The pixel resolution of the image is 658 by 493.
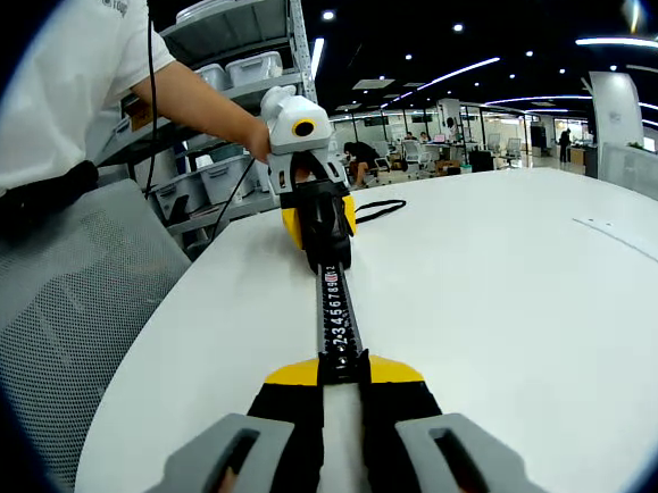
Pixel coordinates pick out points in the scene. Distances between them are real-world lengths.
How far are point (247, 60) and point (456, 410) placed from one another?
1.44 metres

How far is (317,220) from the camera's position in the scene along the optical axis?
0.22 meters

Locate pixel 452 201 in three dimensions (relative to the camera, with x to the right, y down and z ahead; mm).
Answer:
(217, -79, 378)

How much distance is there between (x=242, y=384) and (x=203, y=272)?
22.3 cm

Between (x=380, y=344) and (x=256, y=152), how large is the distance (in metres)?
0.31

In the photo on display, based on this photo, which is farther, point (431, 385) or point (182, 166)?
point (182, 166)

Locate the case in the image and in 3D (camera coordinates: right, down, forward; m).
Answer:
(322,224), at (-0.006, -0.020, 0.218)

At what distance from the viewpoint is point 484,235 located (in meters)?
0.24

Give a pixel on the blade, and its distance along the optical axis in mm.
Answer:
[333,311], 160 mm

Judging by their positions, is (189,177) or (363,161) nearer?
(189,177)

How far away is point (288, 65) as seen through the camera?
9.915 feet

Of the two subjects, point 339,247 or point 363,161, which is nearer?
point 339,247

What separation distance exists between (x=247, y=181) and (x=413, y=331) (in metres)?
1.33

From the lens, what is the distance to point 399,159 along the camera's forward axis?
193.87 inches

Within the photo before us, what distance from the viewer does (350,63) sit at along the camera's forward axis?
364.9cm

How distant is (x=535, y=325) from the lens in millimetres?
105

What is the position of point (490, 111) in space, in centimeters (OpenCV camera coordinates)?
(409.8, -351.8, 446.1)

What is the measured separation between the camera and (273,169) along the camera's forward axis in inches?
11.41

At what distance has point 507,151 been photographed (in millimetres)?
4146
